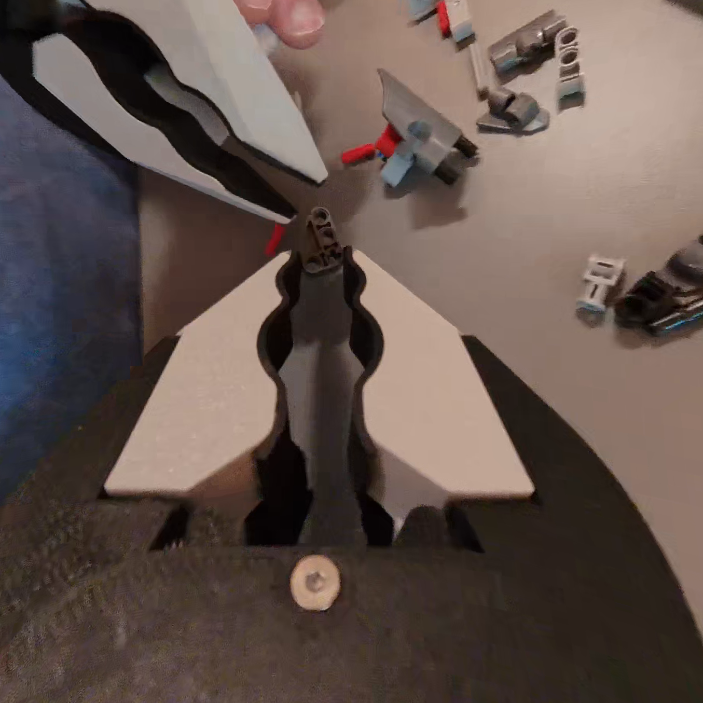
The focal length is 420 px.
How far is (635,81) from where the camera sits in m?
0.128

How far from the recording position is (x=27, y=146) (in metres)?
0.188

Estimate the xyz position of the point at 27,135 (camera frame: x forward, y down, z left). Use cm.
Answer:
(18.9, -11.2, 16.8)

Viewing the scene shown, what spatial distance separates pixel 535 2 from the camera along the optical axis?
14.6 centimetres

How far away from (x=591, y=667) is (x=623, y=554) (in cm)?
1.8

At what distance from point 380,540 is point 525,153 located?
13.9cm

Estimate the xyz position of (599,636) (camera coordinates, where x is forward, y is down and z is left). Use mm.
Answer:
(53, 30, -26)

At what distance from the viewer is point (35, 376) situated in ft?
0.613

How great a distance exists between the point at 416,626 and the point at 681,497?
0.310 ft

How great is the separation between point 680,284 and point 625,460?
4.9 centimetres

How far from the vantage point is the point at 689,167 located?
0.389ft

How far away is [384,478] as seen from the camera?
2.96 inches

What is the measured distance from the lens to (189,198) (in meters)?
0.233

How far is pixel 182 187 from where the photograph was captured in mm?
239

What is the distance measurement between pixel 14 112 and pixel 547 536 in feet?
0.895

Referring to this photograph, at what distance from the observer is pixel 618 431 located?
121mm

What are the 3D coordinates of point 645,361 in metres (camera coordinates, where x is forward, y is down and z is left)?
(0.119, 0.001, -0.077)

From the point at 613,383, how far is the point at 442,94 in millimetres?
124
